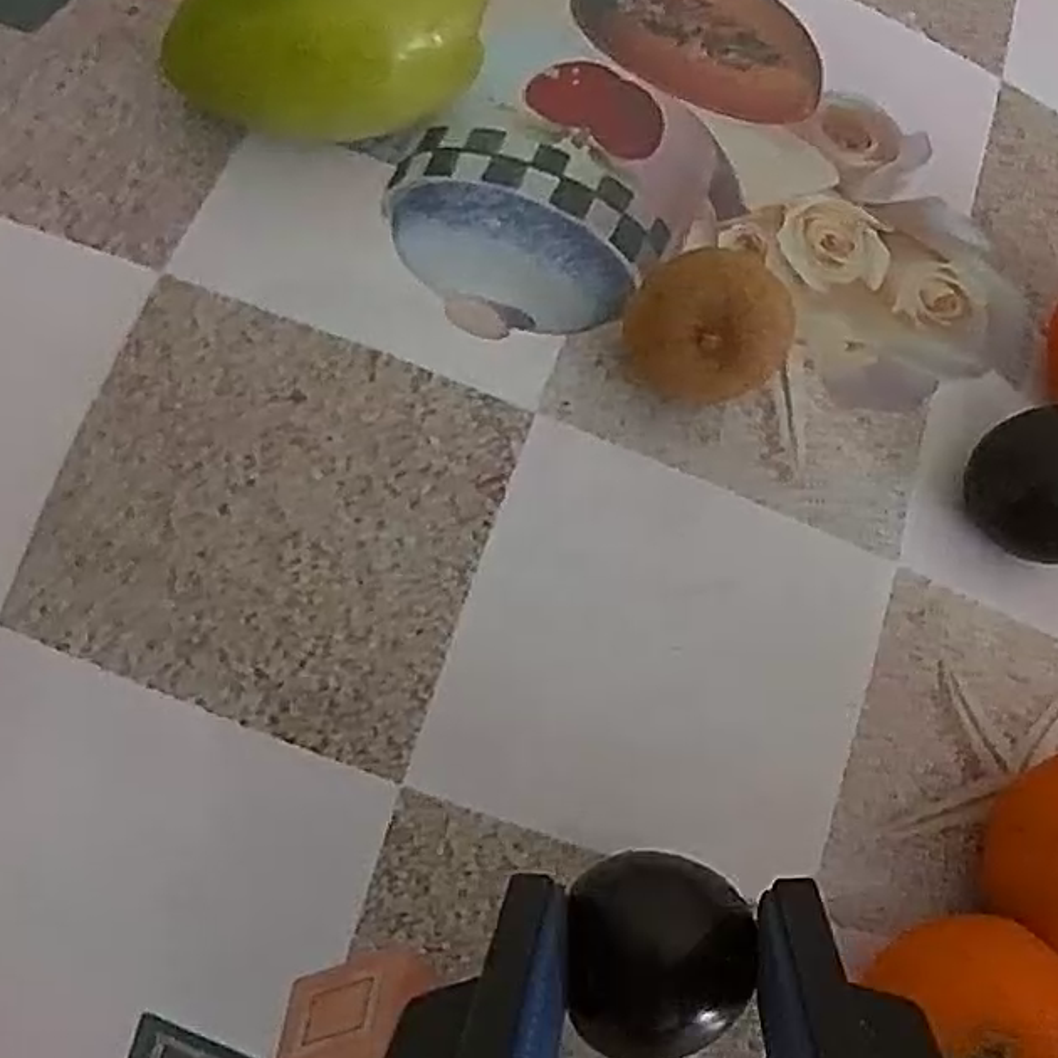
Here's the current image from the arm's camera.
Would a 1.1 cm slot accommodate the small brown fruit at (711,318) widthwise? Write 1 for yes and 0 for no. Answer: 0
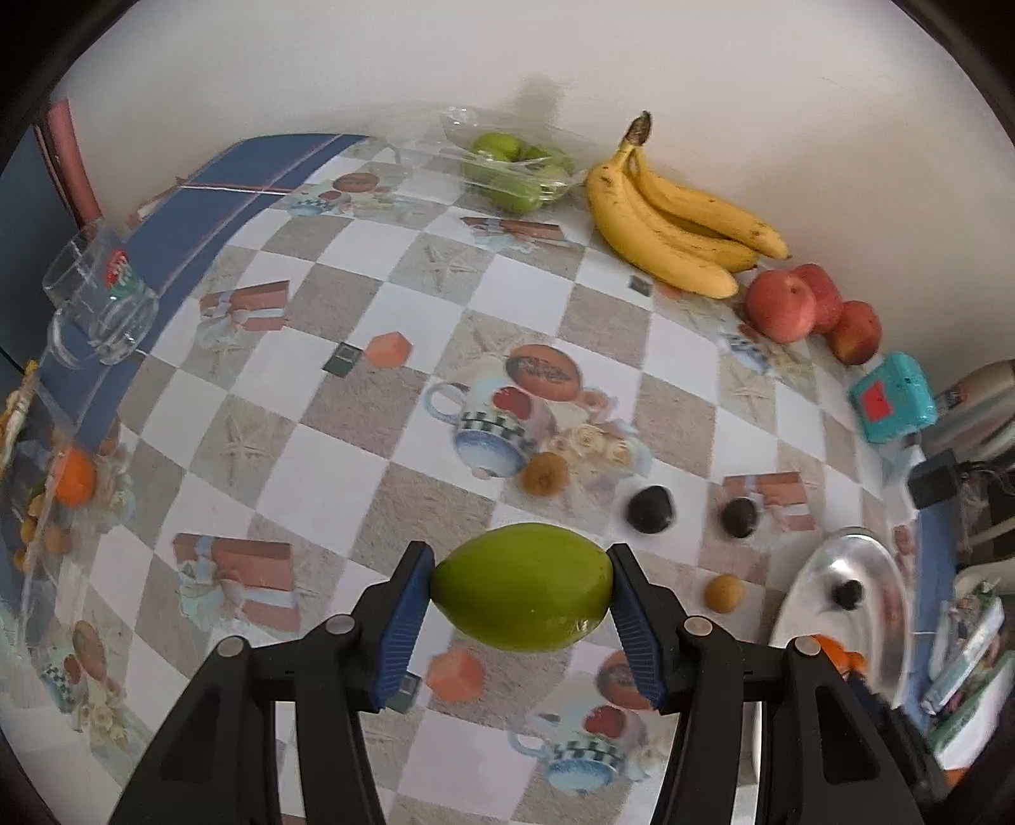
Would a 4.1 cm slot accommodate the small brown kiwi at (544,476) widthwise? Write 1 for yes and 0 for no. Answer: 1
